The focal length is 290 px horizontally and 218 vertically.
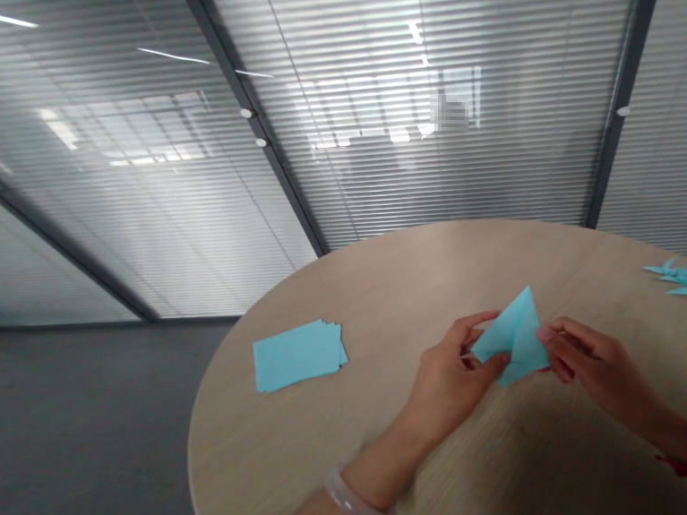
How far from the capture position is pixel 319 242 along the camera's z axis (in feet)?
4.18

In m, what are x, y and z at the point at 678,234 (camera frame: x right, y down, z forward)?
(1.249, -0.109, 0.752)

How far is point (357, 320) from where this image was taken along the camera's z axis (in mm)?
503

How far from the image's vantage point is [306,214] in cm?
115.8

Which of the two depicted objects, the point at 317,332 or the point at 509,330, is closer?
the point at 509,330

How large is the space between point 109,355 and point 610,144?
88.78 inches

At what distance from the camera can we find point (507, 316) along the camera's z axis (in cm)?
25.1

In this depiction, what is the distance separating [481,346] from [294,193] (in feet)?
3.24

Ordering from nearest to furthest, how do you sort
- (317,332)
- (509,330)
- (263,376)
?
1. (509,330)
2. (263,376)
3. (317,332)

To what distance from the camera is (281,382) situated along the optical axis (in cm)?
42.0

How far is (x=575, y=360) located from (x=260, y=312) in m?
0.52

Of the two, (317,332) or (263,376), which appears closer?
(263,376)

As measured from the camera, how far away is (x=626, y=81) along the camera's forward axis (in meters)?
0.55

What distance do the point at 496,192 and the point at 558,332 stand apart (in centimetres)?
158.7

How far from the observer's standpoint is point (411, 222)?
184.3 cm

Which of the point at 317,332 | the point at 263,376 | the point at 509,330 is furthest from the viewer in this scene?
the point at 317,332

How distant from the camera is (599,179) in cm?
74.9

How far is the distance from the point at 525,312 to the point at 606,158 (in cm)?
94.9

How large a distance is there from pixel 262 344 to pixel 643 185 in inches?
48.93

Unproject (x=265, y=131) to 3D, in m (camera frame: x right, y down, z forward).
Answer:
(-0.227, -0.518, 0.986)

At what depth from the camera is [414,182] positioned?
192.0 cm

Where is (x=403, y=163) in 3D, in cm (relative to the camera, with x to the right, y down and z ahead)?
(44.0, -93.9, 209.2)
